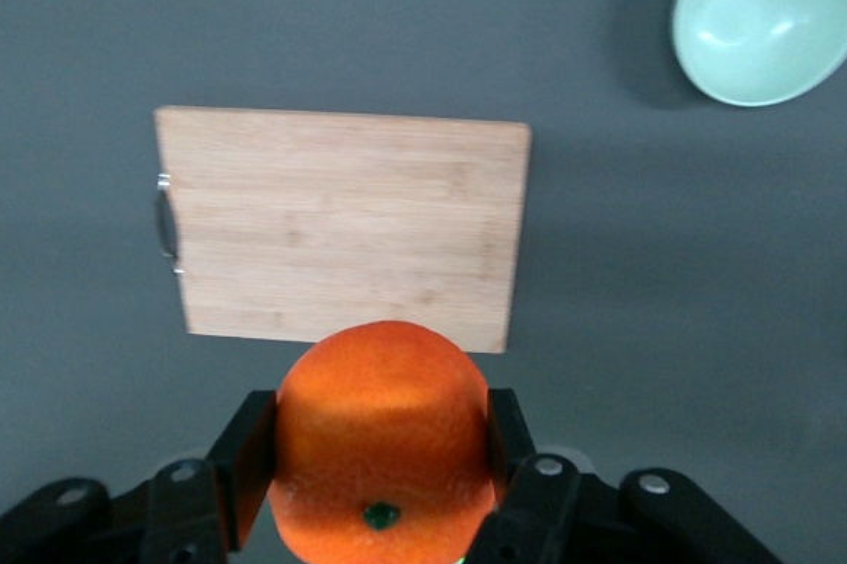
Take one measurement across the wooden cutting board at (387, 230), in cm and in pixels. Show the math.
Physical size: about 33.0 cm
Edges: (173, 217), (518, 238)
Size in the image = sqrt((518 - 173)^2 + (238 - 217)^2) = 346 px
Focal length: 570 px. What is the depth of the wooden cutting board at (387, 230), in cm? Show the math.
Distance = focal length * physical size / size in the image = 570 * 33.0 / 346 = 54.4 cm
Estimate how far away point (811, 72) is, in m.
0.432
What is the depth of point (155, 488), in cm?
10.9
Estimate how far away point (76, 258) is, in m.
0.576
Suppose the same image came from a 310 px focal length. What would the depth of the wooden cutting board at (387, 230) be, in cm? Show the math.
Distance = focal length * physical size / size in the image = 310 * 33.0 / 346 = 29.6 cm
